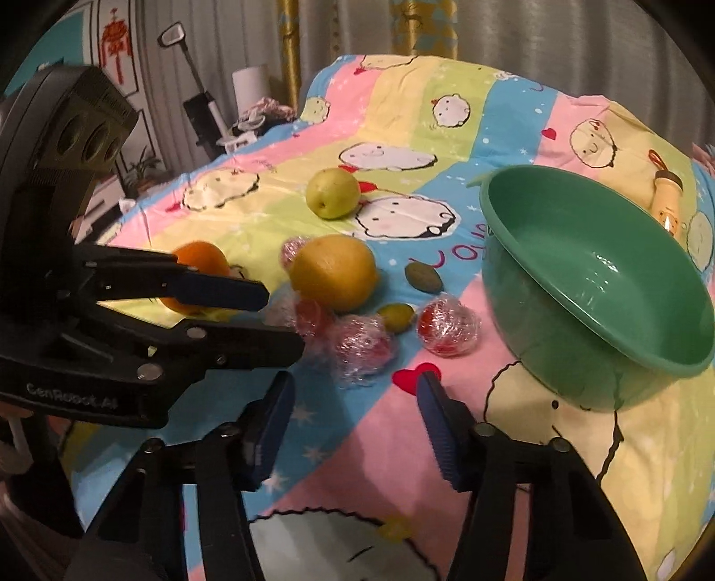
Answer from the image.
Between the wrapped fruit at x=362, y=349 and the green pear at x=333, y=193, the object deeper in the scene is the green pear.
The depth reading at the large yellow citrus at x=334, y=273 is sixteen centimetres.
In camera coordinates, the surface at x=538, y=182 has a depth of eighteen centimetres.
